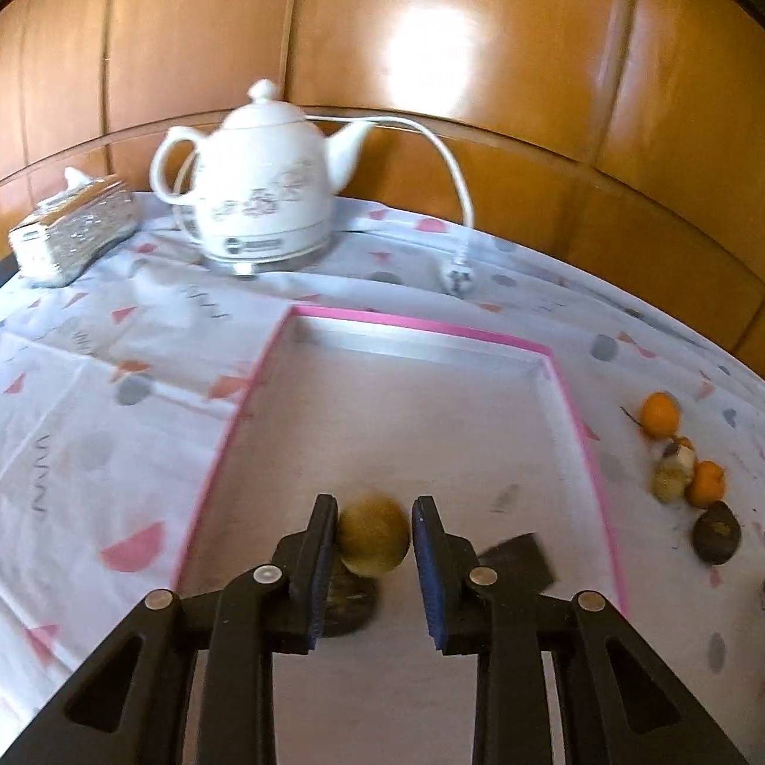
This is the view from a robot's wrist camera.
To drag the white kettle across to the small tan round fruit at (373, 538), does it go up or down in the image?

down

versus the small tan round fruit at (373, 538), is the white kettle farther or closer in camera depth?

farther

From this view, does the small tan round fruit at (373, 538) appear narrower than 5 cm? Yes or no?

yes

